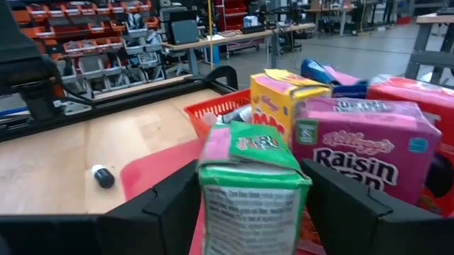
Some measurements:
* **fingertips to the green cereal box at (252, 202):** 3.0 cm.
